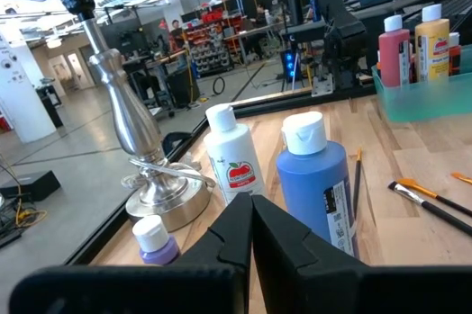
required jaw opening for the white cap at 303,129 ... 29 millimeters.
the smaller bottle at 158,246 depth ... 307 millimeters.
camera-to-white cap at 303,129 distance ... 208 millimeters.
